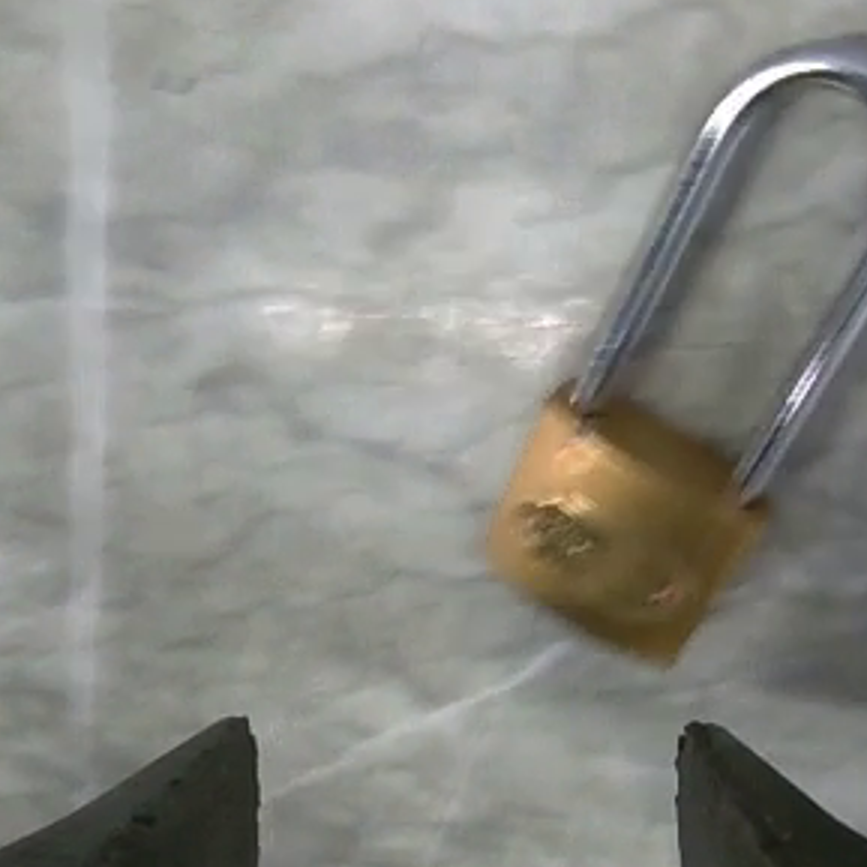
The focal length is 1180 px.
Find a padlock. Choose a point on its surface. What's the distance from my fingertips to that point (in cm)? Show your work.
Where the fingertips would meet: pixel (465, 746), depth ≈ 14.9 cm
Padlock: pixel (628, 517), depth ≈ 13.9 cm
Ahead = object depth − fingertip depth = 13.9 − 14.9 = -1.0 cm
Right of the fingertips ≈ 2.0 cm
Down from the fingertips ≈ -2.8 cm
Total distance = √(ahead² + right² + down²) = √((-1.0)² + 2.0² + (-2.8)²) = 3.6 cm
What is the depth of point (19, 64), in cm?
15.6
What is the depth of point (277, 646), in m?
0.20
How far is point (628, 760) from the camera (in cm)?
17.6
